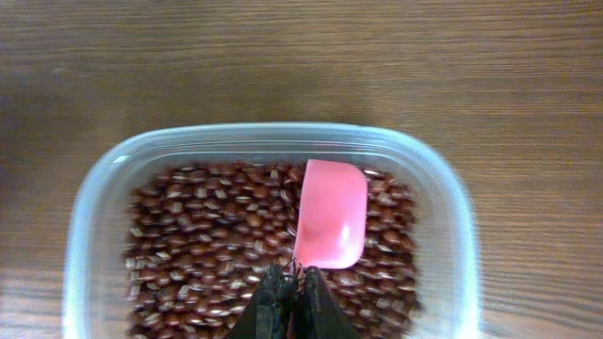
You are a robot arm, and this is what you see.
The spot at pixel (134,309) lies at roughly 5.5 in from the camera.
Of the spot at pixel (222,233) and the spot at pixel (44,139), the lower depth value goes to the spot at pixel (222,233).
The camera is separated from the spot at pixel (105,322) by 5.0 in.
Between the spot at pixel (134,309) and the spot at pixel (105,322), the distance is 0.5 in.
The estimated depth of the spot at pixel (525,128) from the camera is 7.6 in.
